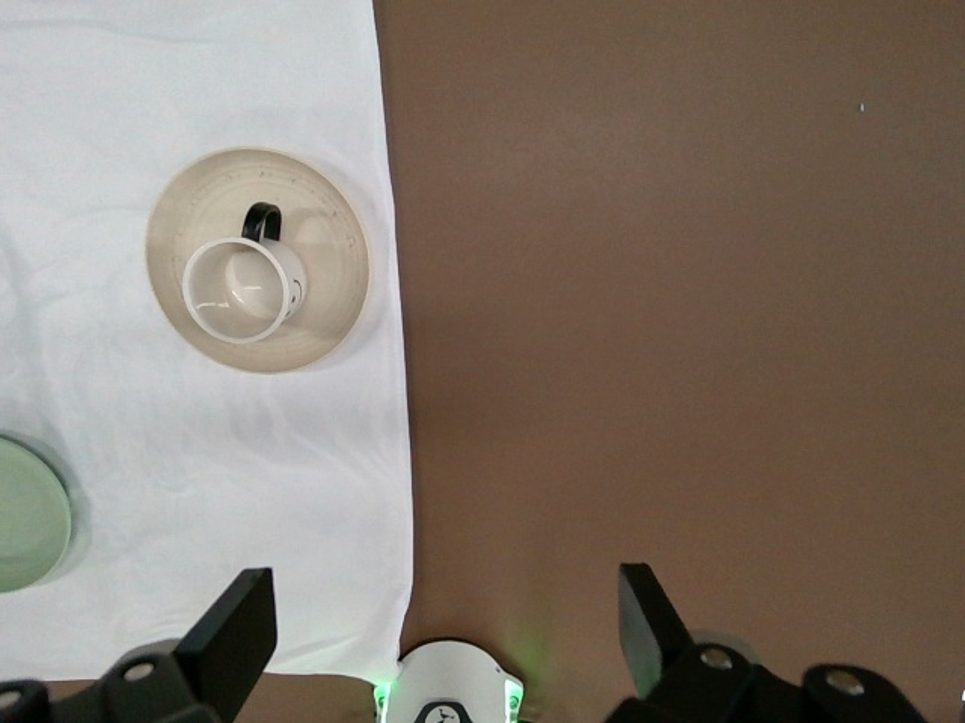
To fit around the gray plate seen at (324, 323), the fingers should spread 226 mm.
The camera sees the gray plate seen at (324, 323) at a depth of 611 mm.
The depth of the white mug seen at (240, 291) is 602 mm.
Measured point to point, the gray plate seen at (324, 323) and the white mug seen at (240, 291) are 92 mm apart.
